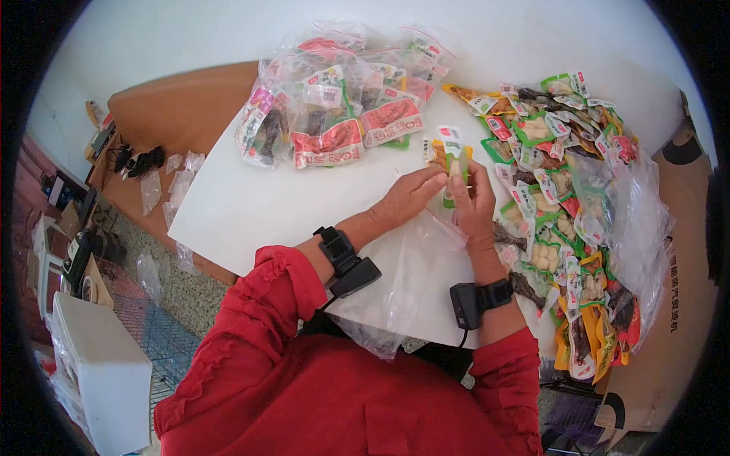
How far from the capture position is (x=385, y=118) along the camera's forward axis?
417 millimetres

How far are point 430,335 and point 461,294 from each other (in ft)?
0.25

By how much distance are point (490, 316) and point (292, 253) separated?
0.966ft

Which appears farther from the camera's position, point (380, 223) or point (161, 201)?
point (161, 201)

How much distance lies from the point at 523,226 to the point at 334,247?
0.33m

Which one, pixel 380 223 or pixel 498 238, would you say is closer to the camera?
pixel 380 223

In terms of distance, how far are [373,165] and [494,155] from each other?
0.873ft

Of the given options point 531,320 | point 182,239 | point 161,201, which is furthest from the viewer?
point 161,201

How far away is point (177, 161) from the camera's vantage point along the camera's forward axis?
0.92 meters

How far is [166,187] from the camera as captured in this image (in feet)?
2.92

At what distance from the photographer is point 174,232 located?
1.174ft

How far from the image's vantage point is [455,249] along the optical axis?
36.4cm

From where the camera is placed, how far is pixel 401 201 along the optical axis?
0.31 meters

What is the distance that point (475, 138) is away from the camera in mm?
447

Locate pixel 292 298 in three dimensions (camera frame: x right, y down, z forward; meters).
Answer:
(-0.099, 0.092, 0.284)

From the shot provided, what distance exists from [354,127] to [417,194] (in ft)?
0.57

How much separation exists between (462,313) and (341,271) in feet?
0.60

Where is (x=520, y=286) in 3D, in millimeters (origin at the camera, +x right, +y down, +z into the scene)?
(261, 100, 330)

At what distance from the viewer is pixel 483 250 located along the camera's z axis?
30.6cm

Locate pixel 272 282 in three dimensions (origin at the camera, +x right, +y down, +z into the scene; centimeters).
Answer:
(-12.0, 6.8, 26.8)

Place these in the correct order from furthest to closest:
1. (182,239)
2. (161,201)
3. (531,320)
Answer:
(161,201)
(182,239)
(531,320)

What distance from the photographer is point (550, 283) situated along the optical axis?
33.6cm
